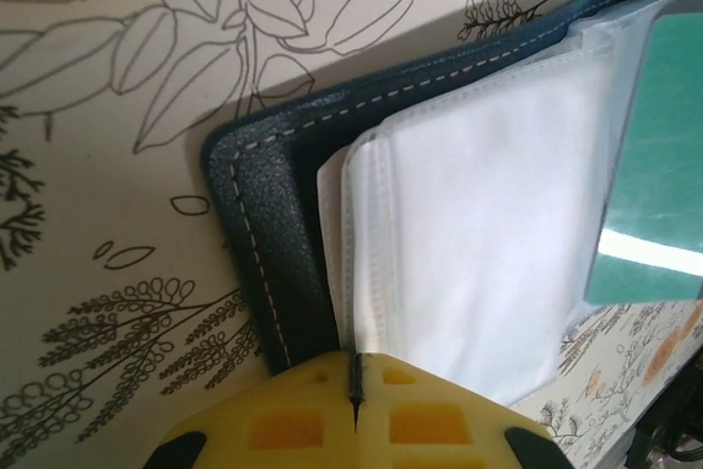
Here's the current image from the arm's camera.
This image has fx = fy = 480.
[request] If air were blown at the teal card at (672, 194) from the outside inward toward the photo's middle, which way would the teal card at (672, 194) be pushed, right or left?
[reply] left
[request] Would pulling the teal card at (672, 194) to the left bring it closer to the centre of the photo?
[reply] yes
